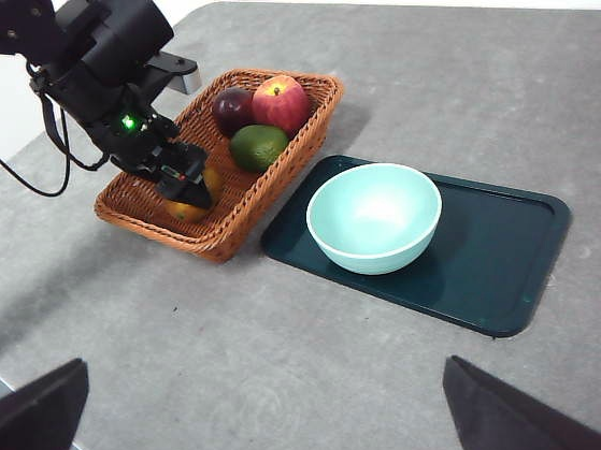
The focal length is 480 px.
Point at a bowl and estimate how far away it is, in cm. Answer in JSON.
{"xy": [372, 215], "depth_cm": 49.1}
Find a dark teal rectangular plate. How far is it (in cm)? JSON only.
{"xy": [480, 274], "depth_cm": 43.1}
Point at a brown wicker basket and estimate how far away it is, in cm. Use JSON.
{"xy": [129, 203], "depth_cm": 57.9}
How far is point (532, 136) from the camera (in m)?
0.524
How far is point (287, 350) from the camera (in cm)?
43.6
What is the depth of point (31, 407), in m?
0.098
